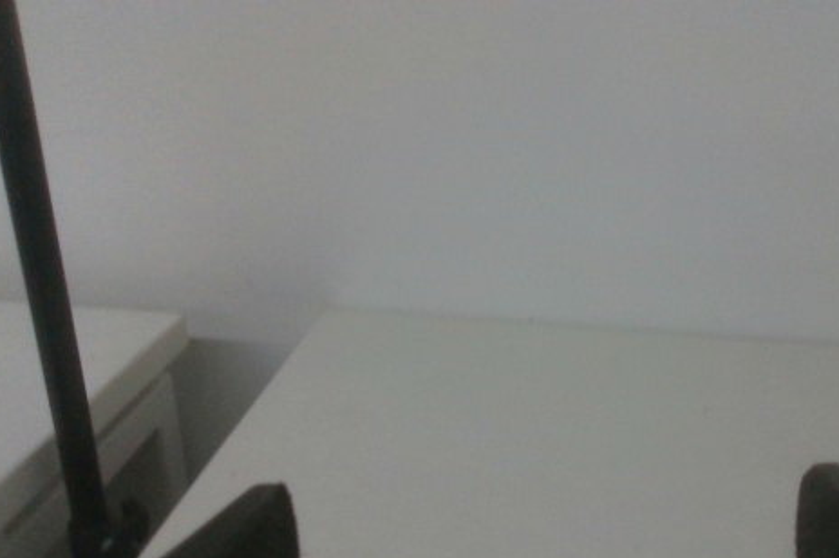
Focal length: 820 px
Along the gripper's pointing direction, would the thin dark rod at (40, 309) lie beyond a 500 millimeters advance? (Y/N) N
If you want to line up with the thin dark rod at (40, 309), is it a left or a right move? left
